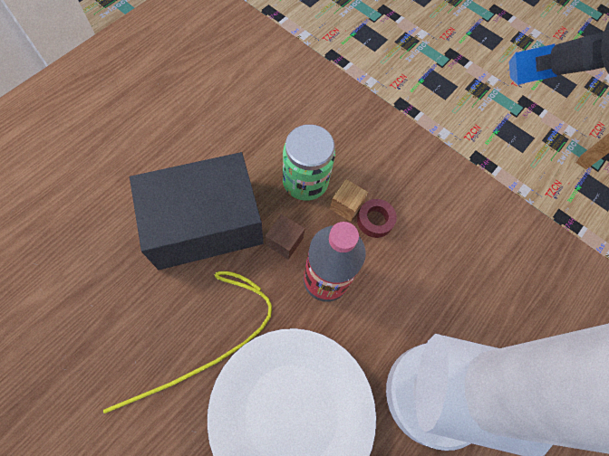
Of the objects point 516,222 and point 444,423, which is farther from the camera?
point 516,222

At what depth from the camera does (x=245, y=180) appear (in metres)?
0.56

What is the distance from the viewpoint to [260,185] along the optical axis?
656mm

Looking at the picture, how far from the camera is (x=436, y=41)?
1.97 meters

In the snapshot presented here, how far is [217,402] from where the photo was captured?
0.52 m

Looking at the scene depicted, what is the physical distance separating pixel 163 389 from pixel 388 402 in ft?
0.94

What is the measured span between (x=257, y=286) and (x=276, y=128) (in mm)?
267

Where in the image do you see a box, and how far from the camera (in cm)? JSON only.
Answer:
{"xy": [196, 211], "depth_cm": 54.3}

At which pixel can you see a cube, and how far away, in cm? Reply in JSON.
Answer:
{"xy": [285, 236], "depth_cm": 58.4}

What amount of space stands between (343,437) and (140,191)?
1.322ft

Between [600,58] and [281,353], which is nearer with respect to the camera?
[600,58]

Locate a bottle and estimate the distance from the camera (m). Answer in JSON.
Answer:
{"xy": [333, 261], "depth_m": 0.466}

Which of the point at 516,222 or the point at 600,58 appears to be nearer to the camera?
the point at 600,58

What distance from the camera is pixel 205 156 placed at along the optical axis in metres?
0.67

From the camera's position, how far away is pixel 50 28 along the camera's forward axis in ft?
4.47

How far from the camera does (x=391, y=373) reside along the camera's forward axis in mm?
544

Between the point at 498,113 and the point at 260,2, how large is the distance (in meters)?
1.20

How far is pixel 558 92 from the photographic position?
189.3 centimetres

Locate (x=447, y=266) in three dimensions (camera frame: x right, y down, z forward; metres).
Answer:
(0.209, 0.056, 0.624)

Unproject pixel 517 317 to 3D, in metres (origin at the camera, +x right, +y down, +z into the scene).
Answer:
(0.299, 0.126, 0.602)
